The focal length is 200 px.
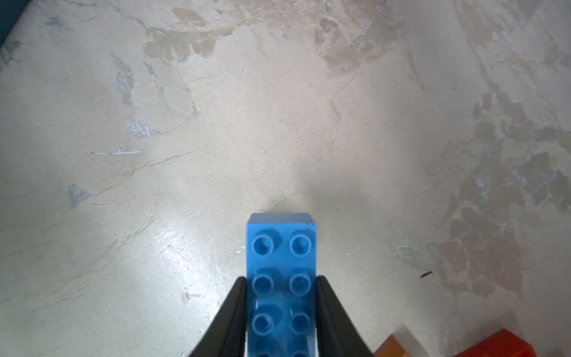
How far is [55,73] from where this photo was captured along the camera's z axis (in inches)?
6.41

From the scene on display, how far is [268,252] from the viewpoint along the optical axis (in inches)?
3.40

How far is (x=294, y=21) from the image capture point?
0.175m

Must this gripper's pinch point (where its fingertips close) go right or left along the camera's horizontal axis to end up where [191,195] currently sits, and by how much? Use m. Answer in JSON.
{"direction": "left", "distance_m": 0.075}

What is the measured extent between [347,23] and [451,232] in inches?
7.67

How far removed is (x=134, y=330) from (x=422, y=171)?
269 mm

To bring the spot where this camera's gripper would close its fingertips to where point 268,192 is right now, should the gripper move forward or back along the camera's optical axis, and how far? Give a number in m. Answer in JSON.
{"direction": "forward", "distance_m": 0.074}

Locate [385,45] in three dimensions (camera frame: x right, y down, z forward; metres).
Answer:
(0.093, -0.110, 0.179)

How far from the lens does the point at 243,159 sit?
16.9cm

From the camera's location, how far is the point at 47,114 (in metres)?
0.161

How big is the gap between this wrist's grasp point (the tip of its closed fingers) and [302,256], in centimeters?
2.2

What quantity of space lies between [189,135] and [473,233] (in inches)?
10.20

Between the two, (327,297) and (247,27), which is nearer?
(327,297)

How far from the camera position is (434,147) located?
17.8cm

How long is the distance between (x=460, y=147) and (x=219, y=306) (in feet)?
0.802

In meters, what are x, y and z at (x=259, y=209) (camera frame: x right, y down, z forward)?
(-0.019, 0.026, 0.168)

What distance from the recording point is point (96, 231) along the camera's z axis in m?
0.161

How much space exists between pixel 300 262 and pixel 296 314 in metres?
0.019

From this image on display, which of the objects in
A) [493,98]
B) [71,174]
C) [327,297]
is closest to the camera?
[327,297]

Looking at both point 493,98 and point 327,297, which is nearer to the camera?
point 327,297

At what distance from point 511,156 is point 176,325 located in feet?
1.053

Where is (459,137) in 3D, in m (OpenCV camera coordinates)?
(0.159, -0.032, 0.180)

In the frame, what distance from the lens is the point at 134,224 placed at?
6.39 inches

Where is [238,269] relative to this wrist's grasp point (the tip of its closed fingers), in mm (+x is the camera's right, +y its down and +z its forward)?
(-36, 21, 70)

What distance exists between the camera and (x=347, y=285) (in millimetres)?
170

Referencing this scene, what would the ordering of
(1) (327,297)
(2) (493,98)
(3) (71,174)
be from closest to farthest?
(1) (327,297), (3) (71,174), (2) (493,98)

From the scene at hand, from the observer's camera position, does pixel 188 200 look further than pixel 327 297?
Yes
